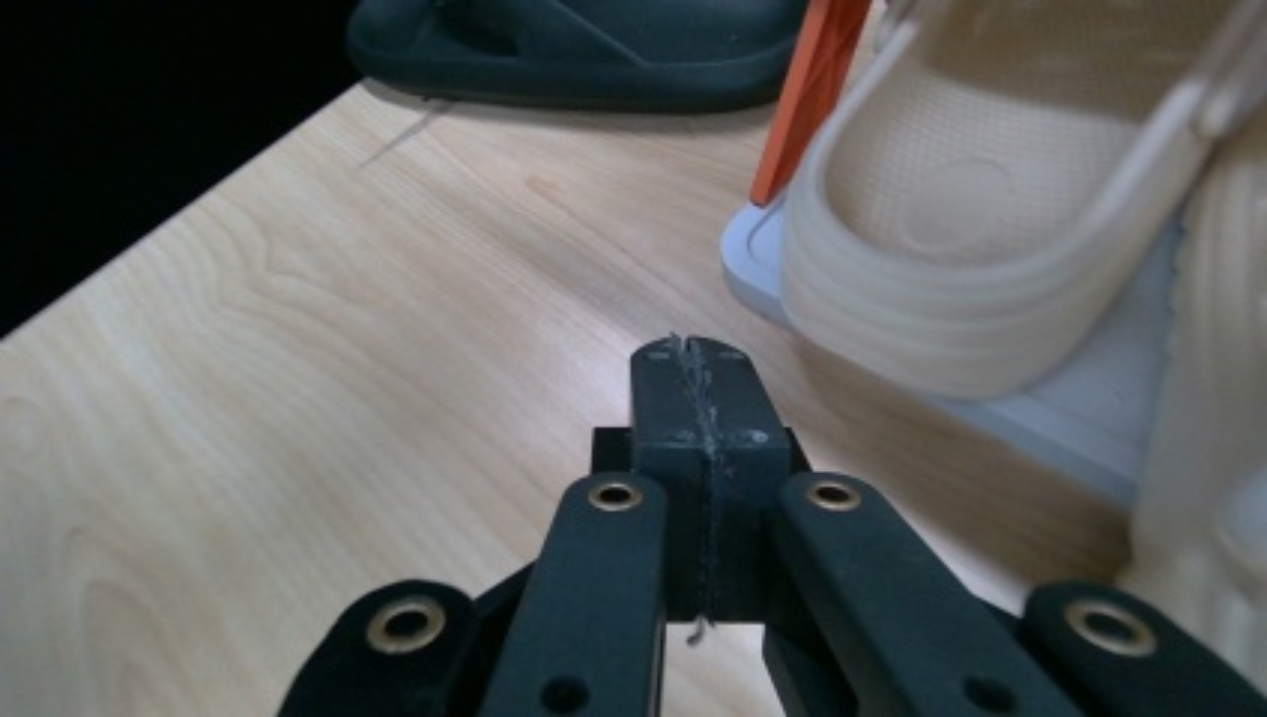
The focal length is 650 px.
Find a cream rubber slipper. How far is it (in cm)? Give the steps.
Position in the image: (1014, 141)
Edges: (878, 56), (1145, 249)
Span in the image = √((1145 - 878)² + (249 - 56)²) = 329 px
True span ≈ 8.6 cm
Distance = focal length × true span / span in the image = 650 × 8.6 / 329 = 17.0 cm
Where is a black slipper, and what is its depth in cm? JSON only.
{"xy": [623, 55], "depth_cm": 27.6}
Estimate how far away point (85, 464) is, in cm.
25.6
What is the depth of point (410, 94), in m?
0.354
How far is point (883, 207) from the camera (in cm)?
18.2
